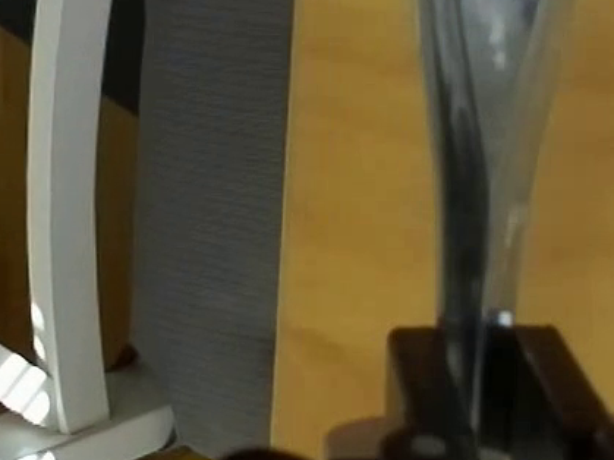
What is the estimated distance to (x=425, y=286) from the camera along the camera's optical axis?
0.22 metres

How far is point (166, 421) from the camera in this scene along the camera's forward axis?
673mm

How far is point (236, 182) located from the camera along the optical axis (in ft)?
1.92

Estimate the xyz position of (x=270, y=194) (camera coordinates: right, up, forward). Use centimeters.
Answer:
(-2.0, 1.9, 57.6)

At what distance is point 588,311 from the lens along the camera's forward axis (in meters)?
0.20

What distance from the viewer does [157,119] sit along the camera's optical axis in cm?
60.7

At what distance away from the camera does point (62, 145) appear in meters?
0.58

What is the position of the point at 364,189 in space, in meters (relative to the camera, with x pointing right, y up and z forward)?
(0.012, 0.008, 0.223)

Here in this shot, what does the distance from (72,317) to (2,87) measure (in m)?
0.83

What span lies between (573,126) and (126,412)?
498 millimetres

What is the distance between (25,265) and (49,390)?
844 mm

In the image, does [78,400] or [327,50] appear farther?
[78,400]

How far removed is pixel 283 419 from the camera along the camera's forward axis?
0.25 meters

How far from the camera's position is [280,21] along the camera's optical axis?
1.787 feet

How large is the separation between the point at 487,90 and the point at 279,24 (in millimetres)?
401

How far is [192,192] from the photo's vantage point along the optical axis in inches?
23.84

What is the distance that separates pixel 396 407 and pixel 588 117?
72 millimetres

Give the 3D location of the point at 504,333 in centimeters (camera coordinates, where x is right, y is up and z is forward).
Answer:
(3.0, -1.6, 16.6)
